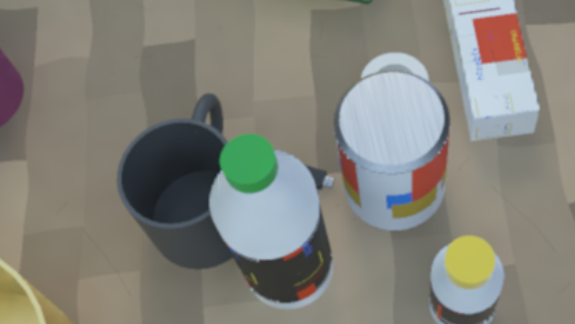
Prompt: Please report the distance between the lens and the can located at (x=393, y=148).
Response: approx. 567 millimeters

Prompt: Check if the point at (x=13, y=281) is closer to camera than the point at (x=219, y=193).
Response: nope

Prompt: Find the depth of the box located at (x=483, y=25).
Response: approx. 679 millimeters

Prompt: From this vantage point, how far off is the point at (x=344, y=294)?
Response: approx. 645 millimeters

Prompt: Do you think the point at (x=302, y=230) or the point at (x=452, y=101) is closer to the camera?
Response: the point at (x=302, y=230)

